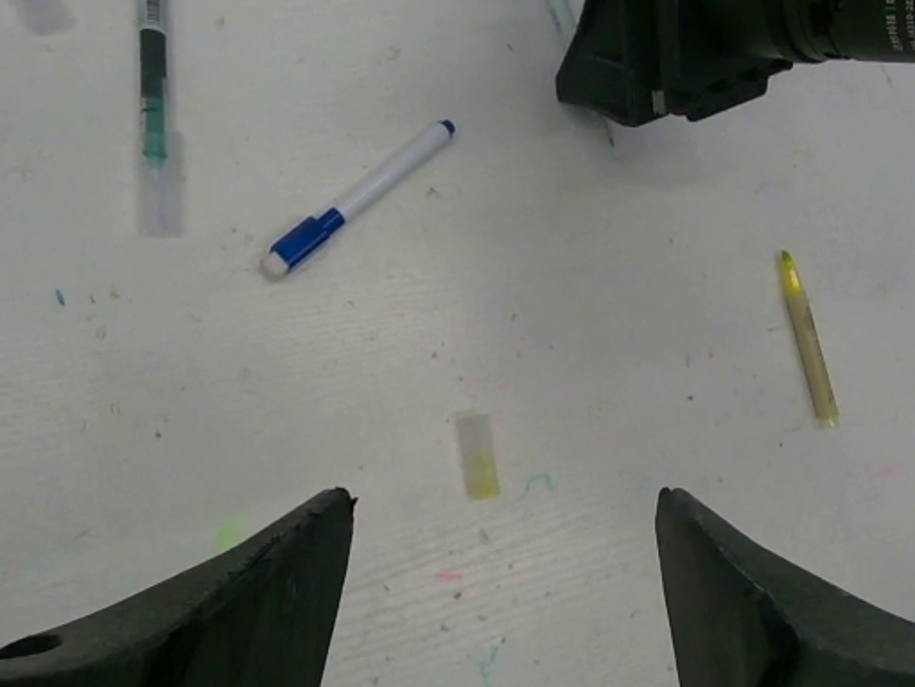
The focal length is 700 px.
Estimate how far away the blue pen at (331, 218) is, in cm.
32.2
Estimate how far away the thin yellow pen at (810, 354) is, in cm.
41.0
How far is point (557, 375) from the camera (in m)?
0.35
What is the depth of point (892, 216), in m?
0.45
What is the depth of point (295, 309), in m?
0.30
